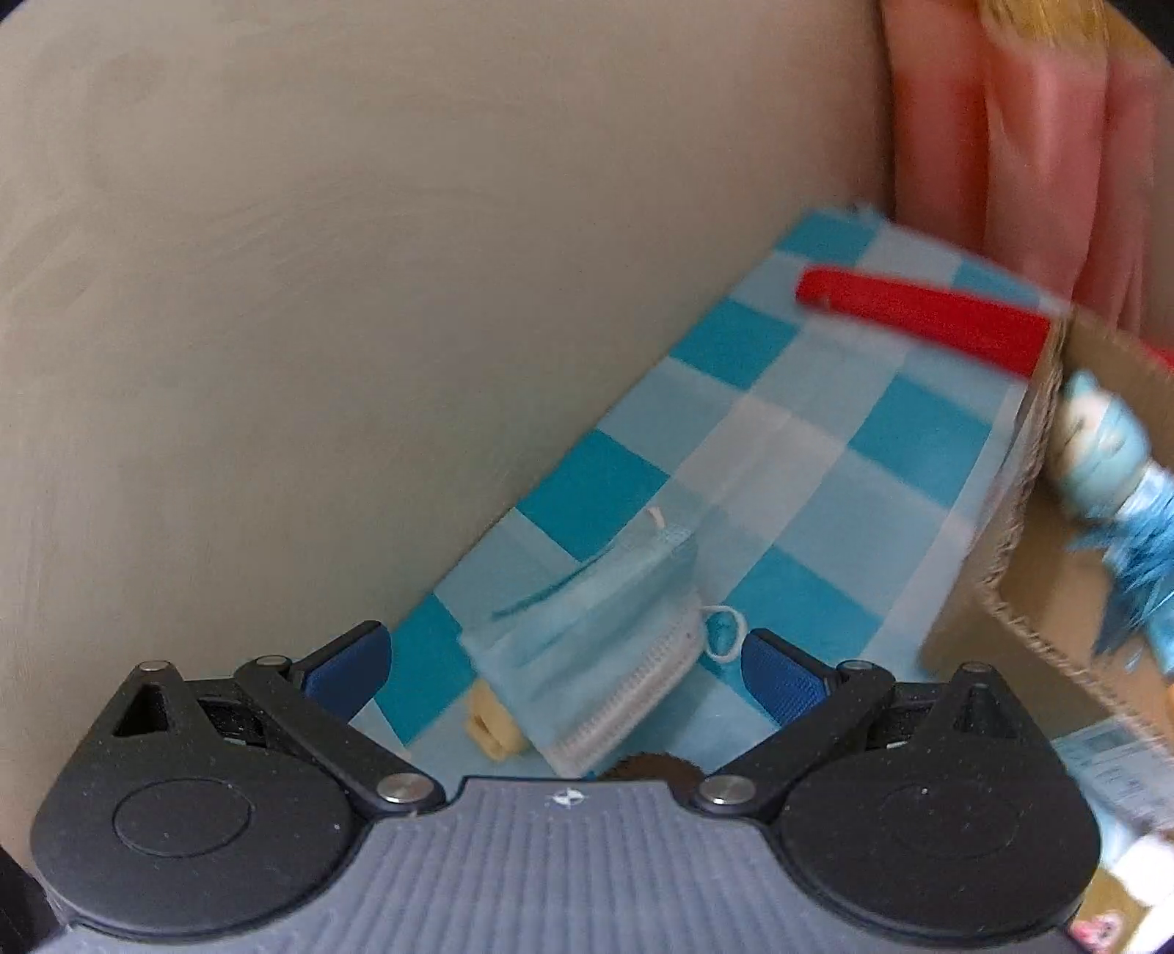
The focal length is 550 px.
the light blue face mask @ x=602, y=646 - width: 52 millimeters
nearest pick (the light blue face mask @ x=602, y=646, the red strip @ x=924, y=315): The light blue face mask
